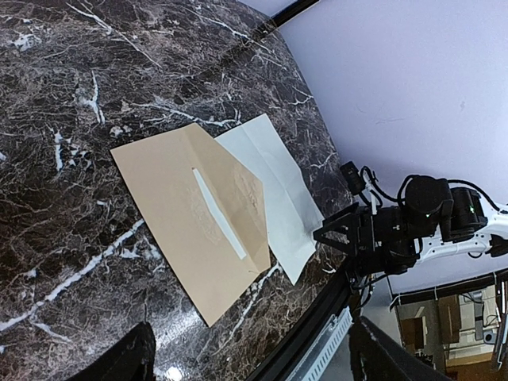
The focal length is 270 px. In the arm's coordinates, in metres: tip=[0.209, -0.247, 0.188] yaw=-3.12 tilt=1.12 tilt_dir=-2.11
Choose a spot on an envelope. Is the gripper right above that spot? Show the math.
Envelope: at (200, 202)
Spot straight below the gripper: (104, 314)
Gap right in the image ≈ 0.096 m
Gap up in the image ≈ 0.138 m
Image right, in the arm's axes = (cos(yaw), sin(yaw)) = (cos(-3.12), sin(-3.12)) = (-1.000, -0.022)
Image up, in the arm's axes = (-sin(yaw), cos(yaw)) = (0.022, -1.000)
Move = gap right * image right + gap up * image up = 0.096 * (-1.000, -0.022) + 0.138 * (0.022, -1.000) = (-0.093, -0.140) m
Goal = tip + move = (0.209, -0.247) + (-0.093, -0.140) = (0.116, -0.387) m
Length of the move = sqrt((-0.093)^2 + (-0.140)^2) = 0.168 m
Lined up (within 0.02 m)? 0.168 >= 0.02, so no
